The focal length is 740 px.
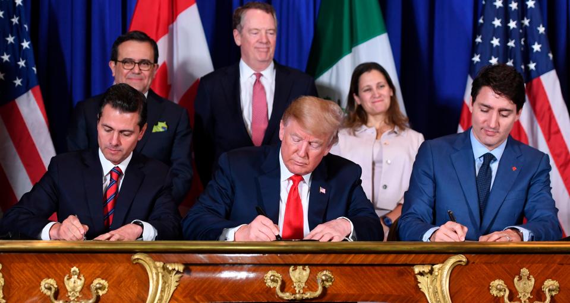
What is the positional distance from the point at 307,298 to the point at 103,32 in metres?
3.34

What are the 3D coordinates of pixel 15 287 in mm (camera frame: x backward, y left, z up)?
(-2373, 866, -438)

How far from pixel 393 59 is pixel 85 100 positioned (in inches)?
85.4

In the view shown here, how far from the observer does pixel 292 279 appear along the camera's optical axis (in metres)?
2.43

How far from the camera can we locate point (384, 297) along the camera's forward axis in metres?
2.46

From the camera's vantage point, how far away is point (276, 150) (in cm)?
323

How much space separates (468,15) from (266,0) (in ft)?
4.87

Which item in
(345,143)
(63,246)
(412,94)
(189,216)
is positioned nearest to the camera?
(63,246)

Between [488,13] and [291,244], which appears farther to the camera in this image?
[488,13]

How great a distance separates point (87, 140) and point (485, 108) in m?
2.11

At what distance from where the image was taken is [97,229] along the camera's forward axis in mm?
3086

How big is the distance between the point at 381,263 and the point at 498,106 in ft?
3.63

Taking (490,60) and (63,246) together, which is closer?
(63,246)

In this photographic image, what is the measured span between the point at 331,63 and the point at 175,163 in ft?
5.34

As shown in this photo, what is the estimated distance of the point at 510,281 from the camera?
2492 millimetres

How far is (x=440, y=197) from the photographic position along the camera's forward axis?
3.24m

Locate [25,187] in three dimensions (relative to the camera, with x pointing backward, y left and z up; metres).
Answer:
(-4.76, 1.67, -0.23)

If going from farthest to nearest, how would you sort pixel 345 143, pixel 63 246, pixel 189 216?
1. pixel 345 143
2. pixel 189 216
3. pixel 63 246

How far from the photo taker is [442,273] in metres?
2.46

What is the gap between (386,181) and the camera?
14.4 feet

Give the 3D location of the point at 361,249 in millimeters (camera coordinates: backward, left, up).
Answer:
(-2420, -251, -324)

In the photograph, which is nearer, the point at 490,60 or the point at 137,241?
the point at 137,241

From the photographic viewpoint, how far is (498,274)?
8.16ft
